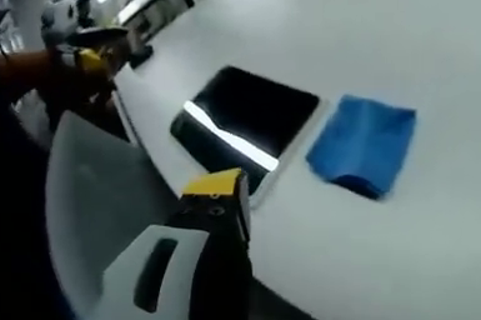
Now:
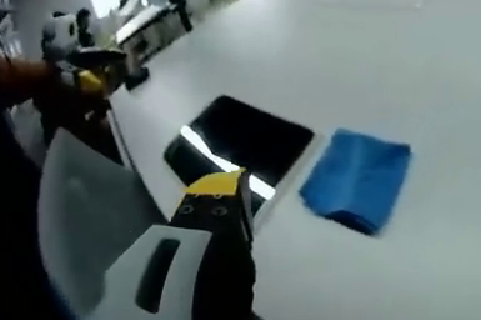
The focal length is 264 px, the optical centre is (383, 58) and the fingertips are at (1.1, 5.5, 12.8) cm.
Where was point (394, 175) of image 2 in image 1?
[400, 140]
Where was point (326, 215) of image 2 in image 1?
[333, 180]
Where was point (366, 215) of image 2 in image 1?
[372, 179]
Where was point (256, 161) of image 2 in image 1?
[261, 132]
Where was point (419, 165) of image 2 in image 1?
[424, 131]
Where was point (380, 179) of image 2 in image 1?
[386, 143]
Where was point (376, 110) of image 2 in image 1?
[382, 76]
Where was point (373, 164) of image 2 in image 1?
[380, 129]
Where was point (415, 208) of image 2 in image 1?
[421, 174]
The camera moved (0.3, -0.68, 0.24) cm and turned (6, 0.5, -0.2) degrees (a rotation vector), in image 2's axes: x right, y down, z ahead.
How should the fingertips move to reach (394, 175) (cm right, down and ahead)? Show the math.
Match in image 1: (400, 140)
Lens distortion: small
Without the rotation = (400, 140) rotated by (-6, -0.5, 0.2) degrees = (398, 171)
Shift in x = 398 - 394 = 4 px, too small to triangulate
Depth by eye ~ 23.1 cm
Right of the camera ~ 1.0 cm
Down from the camera ~ 11.0 cm
Offset = (right, down, depth) - fingertips = (1.0, 11.0, 23.1) - (1.1, 5.5, 12.8) = (-0.1, 5.5, 10.3) cm
Between the fingers? no
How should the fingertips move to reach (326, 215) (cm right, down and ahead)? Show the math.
Match in image 1: (333, 180)
Lens distortion: too large to triangulate
Depth by eye ~ 20.3 cm
Right of the camera ~ -5.1 cm
Down from the camera ~ 14.2 cm
Offset = (right, down, depth) - fingertips = (-5.1, 14.2, 20.3) - (1.1, 5.5, 12.8) = (-6.2, 8.7, 7.5) cm
Between the fingers? no
